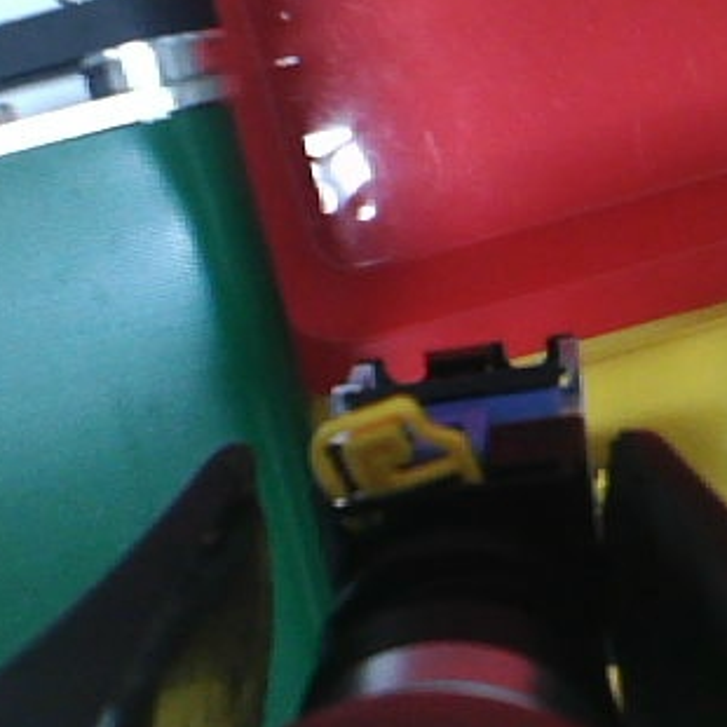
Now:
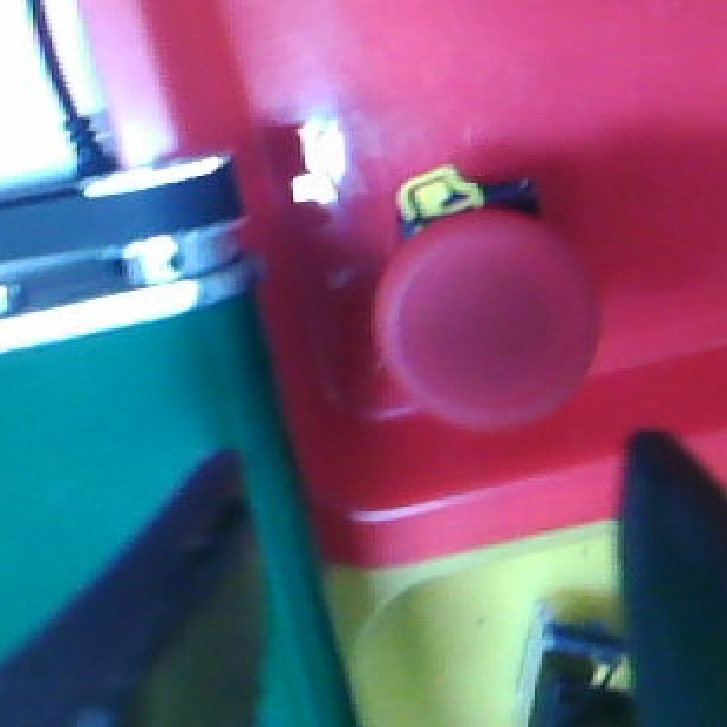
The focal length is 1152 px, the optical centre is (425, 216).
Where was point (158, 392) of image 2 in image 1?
[139, 196]
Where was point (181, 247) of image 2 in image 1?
[157, 53]
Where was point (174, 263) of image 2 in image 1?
[151, 69]
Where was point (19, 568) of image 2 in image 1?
[15, 373]
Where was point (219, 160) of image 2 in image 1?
out of view
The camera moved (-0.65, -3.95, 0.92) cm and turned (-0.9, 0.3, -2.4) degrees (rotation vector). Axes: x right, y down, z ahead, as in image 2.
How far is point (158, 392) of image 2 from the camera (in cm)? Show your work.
Same point in image 1: (139, 196)
Lens distortion: small
Without the rotation = (139, 196) rotated by (0.9, -0.3, 2.4) degrees = (134, 166)
Shift in y = 166 - 392 = -226 px
Pixels from centre = 166 - 216 = -50 px
Depth = (focal length × move down - pixels from centre × move ahead) / shift = (1152 × (-3.95) - (-50) × 0.92) / (-226) = (-4550.4 - (-46)) / (-226) = -4504.4 / (-226) = 19.9 cm
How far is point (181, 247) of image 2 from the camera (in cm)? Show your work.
Same point in image 1: (157, 53)
Lens distortion: small
Without the rotation = (157, 53) rotated by (0.9, -0.3, 2.4) degrees = (157, 23)
Shift in y = 23 - 247 = -224 px
Pixels from centre = 23 - 216 = -193 px
Depth = (focal length × move down - pixels from centre × move ahead) / shift = (1152 × (-3.95) - (-193) × 0.92) / (-224) = (-4550.4 - (-177.56)) / (-224) = -4372.84 / (-224) = 19.5 cm
